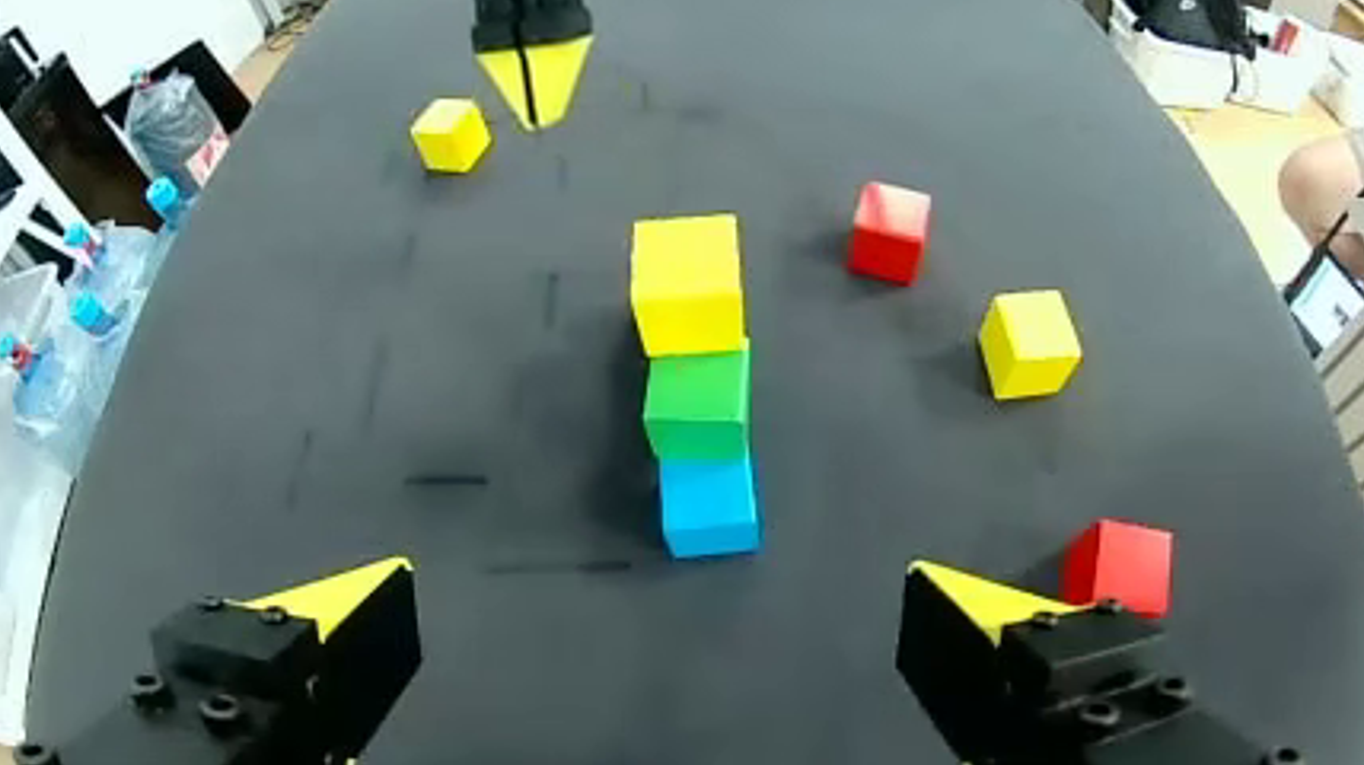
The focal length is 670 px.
If a banner gradually covered the image from the top down, which of the red cube at pixel 890,224 or the green cube at pixel 699,393 would be hidden first?
the red cube
Suppose a hand passes sideways just in front of the lens, blocking the green cube at pixel 699,393 earlier than the yellow cube at pixel 1030,352. From which side, right or left, did it enter?
left
Would the yellow cube at pixel 1030,352 get closer to the centre if the camera's view shifted right?
yes
Using top-left origin pixel coordinates, which of the red cube at pixel 890,224 or the green cube at pixel 699,393 has the minimum vertical coordinate?
the red cube
Would the red cube at pixel 890,224 sit on the right once the photo is rotated through 180 degrees?
no
Which half of the picture would contain the red cube at pixel 890,224, right or left, after a flip that keeps the top and bottom edges where they are?
left
